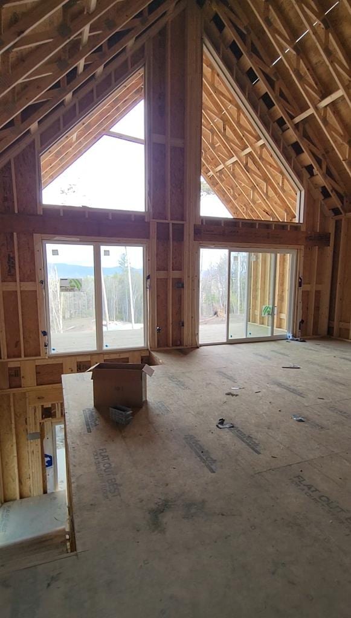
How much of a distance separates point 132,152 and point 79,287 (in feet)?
12.3

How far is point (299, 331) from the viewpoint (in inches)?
308

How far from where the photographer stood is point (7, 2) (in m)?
2.65

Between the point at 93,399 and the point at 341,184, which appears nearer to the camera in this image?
the point at 93,399

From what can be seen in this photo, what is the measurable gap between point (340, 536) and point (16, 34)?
4690 millimetres

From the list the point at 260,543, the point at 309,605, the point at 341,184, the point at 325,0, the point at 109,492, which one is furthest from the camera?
the point at 341,184

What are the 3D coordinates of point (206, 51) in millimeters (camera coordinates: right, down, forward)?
(628, -5154, 6375)

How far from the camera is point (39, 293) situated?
5.57 meters

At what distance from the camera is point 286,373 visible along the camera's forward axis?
195 inches

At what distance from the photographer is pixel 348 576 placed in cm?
160

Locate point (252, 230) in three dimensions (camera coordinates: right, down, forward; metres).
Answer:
(1.68, -1.73, 6.99)

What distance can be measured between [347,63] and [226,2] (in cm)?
257

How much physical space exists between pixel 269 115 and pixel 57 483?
8.90 meters

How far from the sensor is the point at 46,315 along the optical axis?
18.6 feet

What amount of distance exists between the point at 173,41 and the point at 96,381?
20.8 feet

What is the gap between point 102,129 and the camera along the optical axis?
8.33 meters

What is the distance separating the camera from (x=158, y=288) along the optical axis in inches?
248

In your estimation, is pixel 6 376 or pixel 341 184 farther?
pixel 341 184

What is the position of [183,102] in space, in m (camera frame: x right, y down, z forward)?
(0.16, -3.98, 6.14)

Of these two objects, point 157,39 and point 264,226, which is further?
point 264,226

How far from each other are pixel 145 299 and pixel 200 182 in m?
2.56

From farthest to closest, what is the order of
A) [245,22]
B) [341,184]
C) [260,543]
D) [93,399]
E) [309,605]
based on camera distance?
[341,184]
[245,22]
[93,399]
[260,543]
[309,605]

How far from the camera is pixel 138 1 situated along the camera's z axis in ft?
14.0
